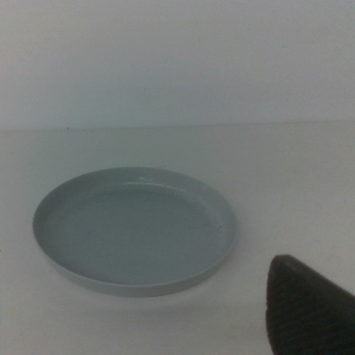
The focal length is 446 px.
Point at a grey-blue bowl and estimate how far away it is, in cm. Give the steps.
Location: (135, 229)
Edge pixels: (34, 231), (236, 231)
Size in the image = 236 - 34 = 202 px
Physical size ≈ 18.1 cm
Distance = focal length · physical size / size in the image = 446 · 18.1 / 202 = 40.0 cm
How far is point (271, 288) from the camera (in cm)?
11.5
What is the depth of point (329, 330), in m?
0.088
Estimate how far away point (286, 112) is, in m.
0.639
